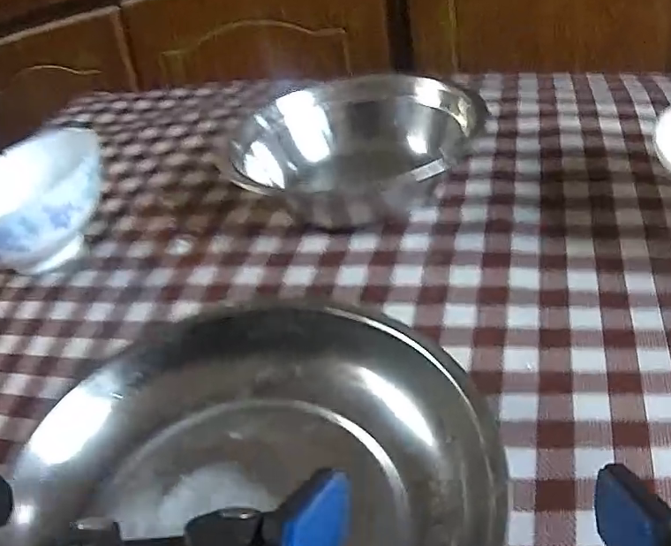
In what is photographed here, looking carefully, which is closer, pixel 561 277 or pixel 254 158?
pixel 561 277

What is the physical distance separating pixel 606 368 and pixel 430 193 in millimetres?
161

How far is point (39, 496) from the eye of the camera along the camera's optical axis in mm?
254

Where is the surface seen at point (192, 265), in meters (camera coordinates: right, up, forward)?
(-0.088, 0.005, 0.397)

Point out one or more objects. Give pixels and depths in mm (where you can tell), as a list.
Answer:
- shallow steel plate (288, 392): 284 mm
- blue-patterned white bowl (23, 206)
- steel bowl (359, 153): 457 mm

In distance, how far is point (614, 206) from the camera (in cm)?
36.8

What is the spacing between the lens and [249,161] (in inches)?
16.48

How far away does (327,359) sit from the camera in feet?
0.93

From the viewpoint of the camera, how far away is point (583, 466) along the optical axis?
0.751 feet

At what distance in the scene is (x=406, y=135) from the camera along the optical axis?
446 millimetres

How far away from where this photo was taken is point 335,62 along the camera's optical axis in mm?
773

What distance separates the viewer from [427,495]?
22.4 centimetres

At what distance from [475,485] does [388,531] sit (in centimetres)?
3.8

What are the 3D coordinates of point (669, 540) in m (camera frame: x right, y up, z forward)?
(0.048, -0.040, 0.082)

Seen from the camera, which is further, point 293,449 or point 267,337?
point 267,337

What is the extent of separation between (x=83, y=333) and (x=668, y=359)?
315 mm

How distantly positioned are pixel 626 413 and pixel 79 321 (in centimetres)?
30.7

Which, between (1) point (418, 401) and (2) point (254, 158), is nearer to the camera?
(1) point (418, 401)
